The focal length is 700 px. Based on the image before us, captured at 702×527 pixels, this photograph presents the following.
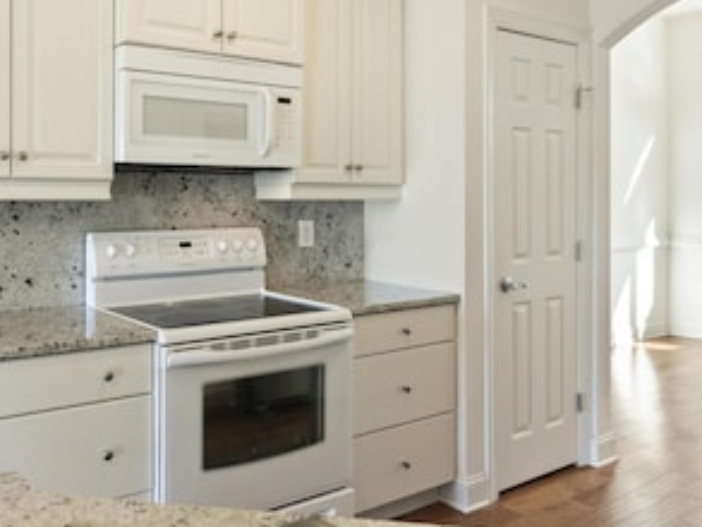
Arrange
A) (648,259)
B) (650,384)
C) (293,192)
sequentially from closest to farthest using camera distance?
1. (293,192)
2. (650,384)
3. (648,259)

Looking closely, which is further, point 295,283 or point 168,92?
point 295,283

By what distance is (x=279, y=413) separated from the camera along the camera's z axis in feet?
8.13

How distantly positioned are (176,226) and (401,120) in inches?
46.5

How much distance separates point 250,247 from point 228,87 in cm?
73

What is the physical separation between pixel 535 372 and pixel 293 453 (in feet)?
4.87

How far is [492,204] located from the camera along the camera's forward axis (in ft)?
10.5

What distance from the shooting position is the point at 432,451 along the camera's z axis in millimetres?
3113

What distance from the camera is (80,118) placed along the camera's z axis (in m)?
2.28

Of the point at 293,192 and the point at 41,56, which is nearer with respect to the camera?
the point at 41,56

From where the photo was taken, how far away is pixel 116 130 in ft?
7.74

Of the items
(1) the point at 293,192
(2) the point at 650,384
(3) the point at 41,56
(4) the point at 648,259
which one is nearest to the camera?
(3) the point at 41,56

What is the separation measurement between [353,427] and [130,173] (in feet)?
4.41

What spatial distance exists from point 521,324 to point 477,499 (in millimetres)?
808

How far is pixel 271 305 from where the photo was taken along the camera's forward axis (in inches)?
108

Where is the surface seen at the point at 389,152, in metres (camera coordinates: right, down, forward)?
(0.17, -0.53, 3.25)

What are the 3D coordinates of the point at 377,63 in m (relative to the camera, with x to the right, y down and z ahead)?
(0.11, -0.94, 3.19)

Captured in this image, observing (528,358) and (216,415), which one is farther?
(528,358)

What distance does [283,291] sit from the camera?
3.18 meters

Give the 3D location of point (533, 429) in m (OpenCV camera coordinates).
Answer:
(0.85, 0.78, 3.53)

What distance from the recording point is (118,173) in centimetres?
272

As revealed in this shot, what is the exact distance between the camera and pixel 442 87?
3.15m

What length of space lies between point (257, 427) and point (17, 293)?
1005mm
